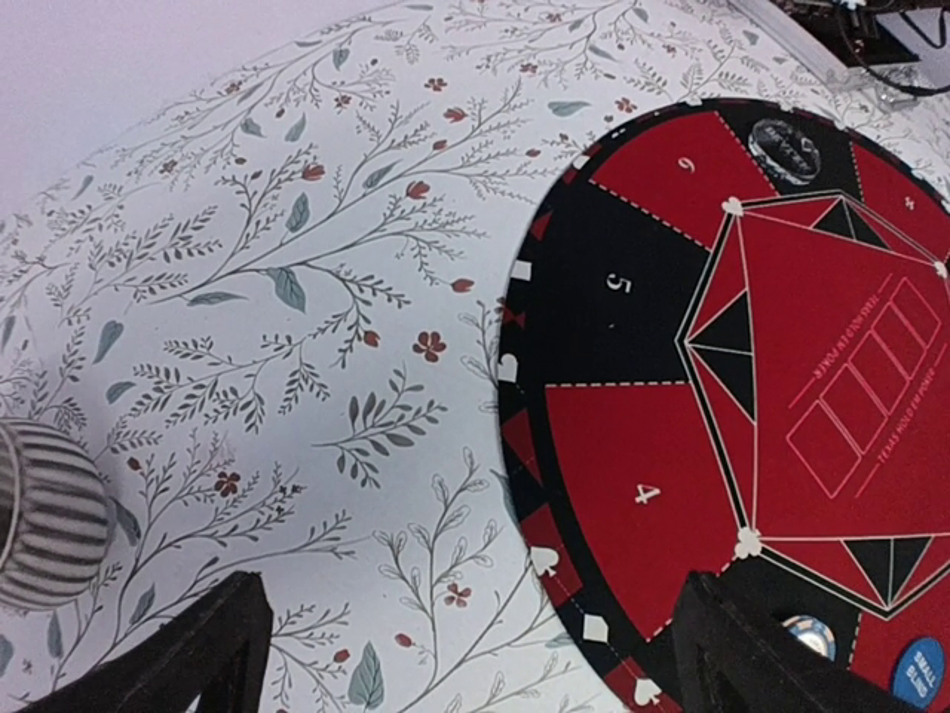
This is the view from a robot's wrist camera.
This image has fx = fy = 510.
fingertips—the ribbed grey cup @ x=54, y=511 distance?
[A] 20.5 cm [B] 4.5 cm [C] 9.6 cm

[A]

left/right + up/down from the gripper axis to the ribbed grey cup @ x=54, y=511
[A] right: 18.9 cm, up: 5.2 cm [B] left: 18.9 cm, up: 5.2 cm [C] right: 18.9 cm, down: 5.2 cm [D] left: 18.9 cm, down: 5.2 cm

[D]

